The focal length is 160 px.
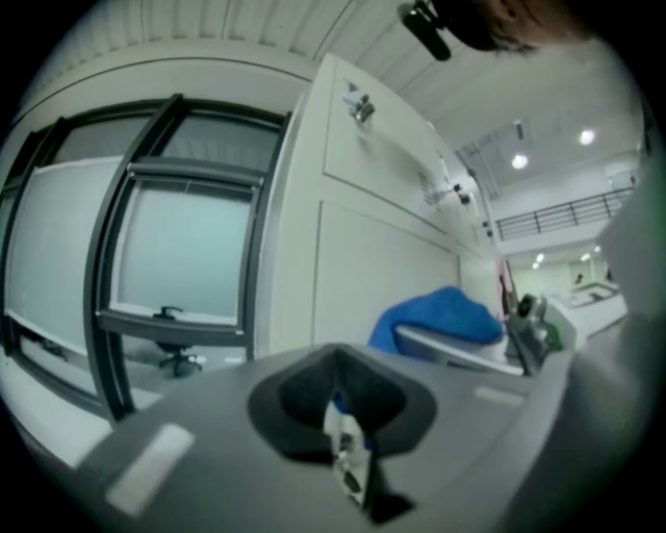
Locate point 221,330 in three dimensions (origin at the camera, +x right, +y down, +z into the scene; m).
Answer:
(-0.522, 0.297, 0.604)

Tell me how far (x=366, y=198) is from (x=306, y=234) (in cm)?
8.4

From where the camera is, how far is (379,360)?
7.6 cm

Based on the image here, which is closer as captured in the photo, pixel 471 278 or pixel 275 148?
pixel 471 278

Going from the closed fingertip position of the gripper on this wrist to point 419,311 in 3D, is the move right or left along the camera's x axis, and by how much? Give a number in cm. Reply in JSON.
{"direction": "right", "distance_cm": 6.4}

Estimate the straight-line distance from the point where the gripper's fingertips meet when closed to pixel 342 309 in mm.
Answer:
24

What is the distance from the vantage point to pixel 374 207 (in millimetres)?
162

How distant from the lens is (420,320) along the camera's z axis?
116 mm

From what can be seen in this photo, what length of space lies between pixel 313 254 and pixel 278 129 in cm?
142.8

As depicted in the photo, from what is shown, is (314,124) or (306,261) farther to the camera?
(314,124)

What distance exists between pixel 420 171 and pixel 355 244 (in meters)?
0.234

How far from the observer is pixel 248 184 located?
0.725 m

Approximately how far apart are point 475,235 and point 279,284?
1.824ft

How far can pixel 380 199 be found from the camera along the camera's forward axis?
170mm

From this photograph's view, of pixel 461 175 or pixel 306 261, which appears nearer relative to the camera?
pixel 306 261

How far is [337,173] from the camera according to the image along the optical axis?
0.144 m

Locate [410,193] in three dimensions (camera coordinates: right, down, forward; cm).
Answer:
(11.3, -10.9, 20.7)

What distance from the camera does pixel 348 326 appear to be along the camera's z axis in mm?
127

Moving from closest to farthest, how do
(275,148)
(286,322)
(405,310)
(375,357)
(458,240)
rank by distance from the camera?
(375,357) → (286,322) → (405,310) → (458,240) → (275,148)

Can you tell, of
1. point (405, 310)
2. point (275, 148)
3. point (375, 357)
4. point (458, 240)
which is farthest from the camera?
point (275, 148)

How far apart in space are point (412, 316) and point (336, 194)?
0.425 feet

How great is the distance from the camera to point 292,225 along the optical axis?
0.379 ft

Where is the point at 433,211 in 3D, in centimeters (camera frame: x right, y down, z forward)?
(17.2, -9.5, 23.7)

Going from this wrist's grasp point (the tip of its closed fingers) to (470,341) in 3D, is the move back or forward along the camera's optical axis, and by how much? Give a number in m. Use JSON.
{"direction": "back", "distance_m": 0.025}

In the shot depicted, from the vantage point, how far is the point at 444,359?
82 mm

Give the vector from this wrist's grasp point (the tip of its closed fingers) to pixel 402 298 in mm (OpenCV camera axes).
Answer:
(68, -18, 55)

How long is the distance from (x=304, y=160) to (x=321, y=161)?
18mm
